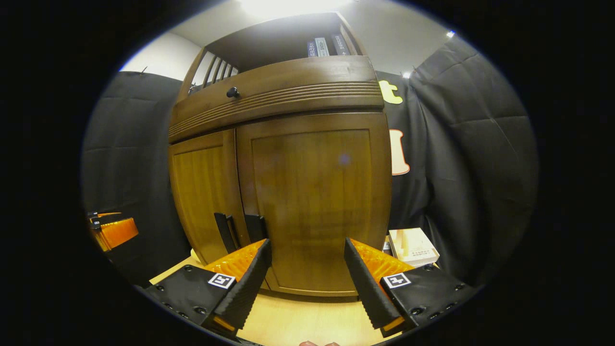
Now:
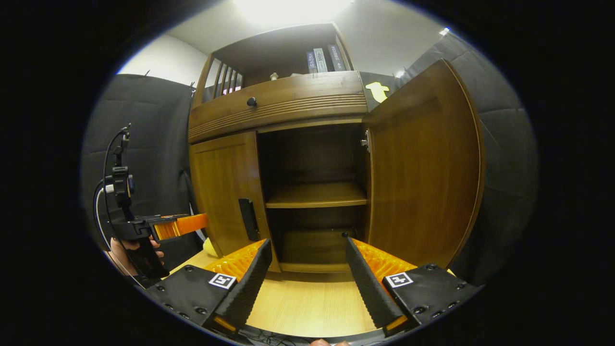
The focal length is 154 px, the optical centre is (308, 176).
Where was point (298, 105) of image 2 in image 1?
[290, 94]
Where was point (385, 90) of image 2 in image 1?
[393, 89]
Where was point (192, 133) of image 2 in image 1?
[172, 131]
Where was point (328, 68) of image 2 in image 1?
[332, 57]
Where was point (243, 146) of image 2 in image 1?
[221, 147]
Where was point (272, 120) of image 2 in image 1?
[256, 114]
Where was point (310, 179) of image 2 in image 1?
hidden
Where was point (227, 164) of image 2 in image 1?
[204, 168]
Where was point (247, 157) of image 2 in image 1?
[225, 161]
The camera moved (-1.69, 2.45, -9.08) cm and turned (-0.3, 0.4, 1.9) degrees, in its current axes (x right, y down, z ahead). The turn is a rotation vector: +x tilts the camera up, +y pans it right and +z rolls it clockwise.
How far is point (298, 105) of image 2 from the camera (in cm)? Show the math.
In image 1: (290, 94)
Lens distortion: too large to triangulate
Estimated depth ≈ 32.8 cm
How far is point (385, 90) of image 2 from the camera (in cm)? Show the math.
In image 1: (393, 89)
Lens distortion: too large to triangulate
Estimated depth ≈ 89.9 cm
